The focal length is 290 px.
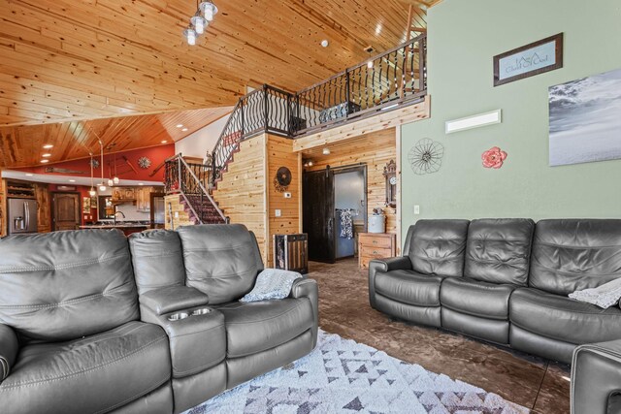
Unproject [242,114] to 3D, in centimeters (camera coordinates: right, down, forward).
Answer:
(-160, -215, 676)

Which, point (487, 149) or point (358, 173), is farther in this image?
point (358, 173)

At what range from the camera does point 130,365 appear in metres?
1.40

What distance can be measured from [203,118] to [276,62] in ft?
13.0

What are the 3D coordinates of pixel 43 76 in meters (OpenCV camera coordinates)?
(-4.02, -1.97, 4.36)

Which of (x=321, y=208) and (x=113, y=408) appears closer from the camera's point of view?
(x=113, y=408)

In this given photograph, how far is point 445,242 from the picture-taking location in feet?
10.6

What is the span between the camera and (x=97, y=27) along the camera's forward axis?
470 cm

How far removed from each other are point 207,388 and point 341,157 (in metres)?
5.73

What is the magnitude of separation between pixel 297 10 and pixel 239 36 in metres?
1.29

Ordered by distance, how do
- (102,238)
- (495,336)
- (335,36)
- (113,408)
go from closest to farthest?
(113,408), (102,238), (495,336), (335,36)

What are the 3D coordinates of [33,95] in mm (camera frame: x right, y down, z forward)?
(-4205, -1694, 4395)

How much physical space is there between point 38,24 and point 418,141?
225 inches

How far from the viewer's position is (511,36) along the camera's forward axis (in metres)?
3.43

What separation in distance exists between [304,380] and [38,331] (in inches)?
62.5

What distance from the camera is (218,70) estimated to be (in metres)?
6.76

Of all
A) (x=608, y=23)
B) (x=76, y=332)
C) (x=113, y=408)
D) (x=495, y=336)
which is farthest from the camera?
(x=608, y=23)

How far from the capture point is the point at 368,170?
21.5ft

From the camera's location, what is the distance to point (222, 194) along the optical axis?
697 cm

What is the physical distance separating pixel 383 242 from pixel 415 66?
17.9 ft

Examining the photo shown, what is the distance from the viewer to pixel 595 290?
2133 mm

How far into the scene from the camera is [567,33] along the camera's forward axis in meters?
3.06

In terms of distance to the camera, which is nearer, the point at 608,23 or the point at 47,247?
the point at 47,247
